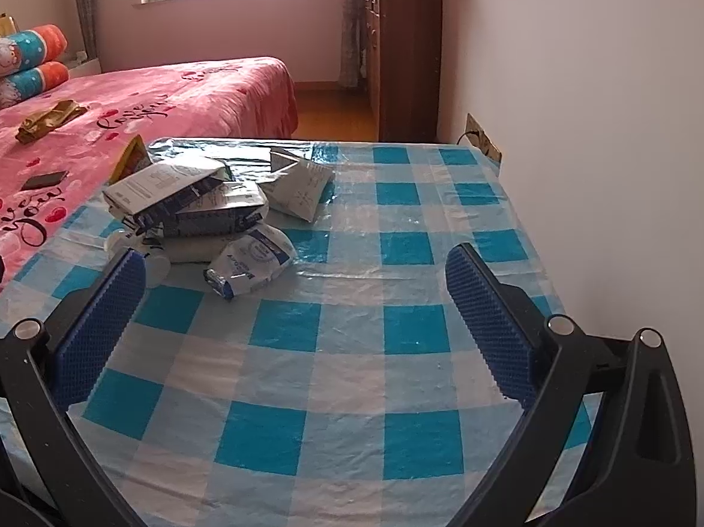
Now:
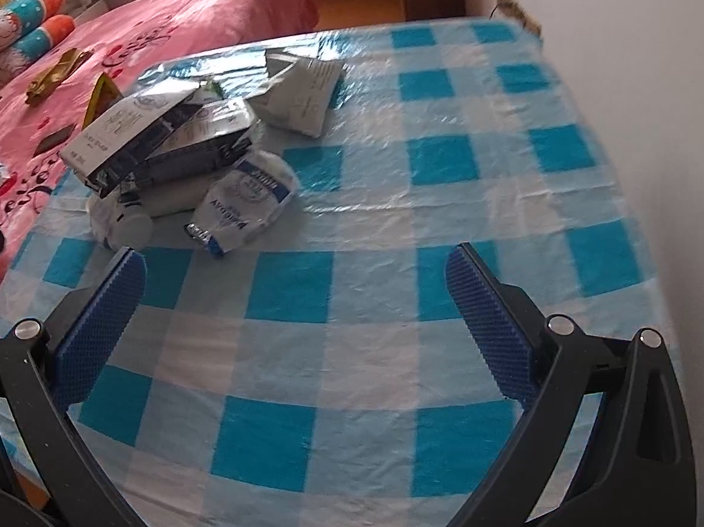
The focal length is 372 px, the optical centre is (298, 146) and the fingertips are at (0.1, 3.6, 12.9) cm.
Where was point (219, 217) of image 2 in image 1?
[233, 268]
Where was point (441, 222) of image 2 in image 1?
[403, 290]
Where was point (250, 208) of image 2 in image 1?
[257, 265]
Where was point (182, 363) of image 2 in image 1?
[191, 375]
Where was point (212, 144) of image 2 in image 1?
[232, 212]
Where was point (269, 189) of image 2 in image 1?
[274, 254]
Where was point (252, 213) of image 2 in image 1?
[259, 269]
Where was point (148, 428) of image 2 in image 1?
[156, 425]
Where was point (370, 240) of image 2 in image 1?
[349, 298]
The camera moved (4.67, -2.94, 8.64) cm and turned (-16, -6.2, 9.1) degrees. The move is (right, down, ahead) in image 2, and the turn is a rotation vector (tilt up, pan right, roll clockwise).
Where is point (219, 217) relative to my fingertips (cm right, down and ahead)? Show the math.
Match in image 1: (233, 268)
Lens distortion: small
With the camera's turn undone = (233, 268) rotated by (16, 6.2, -9.1) degrees = (287, 165)
Shift in x = 287 − 219 = 68 px
Pixels from centre = 287 − 298 = -11 px
Depth = (focal length × move right − pixels from centre × move ahead) ÷ shift = (372 × 4.67 − (-11) × 8.64) ÷ 68 = (1737.24 − (-95.04)) ÷ 68 = 1832.28 ÷ 68 = 26.9 cm
Right of the camera ≈ -6.0 cm
Down from the camera ≈ 5.4 cm
Offset = (right, down, depth) − fingertips = (-6.0, 5.4, 26.9) − (0.1, 3.6, 12.9) = (-6.1, 1.8, 14.0) cm
Would closing now pinch that exact spot? no
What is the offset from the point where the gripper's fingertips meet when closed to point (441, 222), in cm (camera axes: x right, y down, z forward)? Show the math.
Match in image 1: (403, 290)
Lens distortion: too large to triangulate
Depth by eye ≈ 24.8 cm
Right of the camera ≈ 10.2 cm
Down from the camera ≈ 5.4 cm
Offset = (right, down, depth) − fingertips = (10.2, 5.4, 24.8) − (0.1, 3.6, 12.9) = (10.1, 1.8, 11.9) cm
Would closing now pinch that exact spot? no
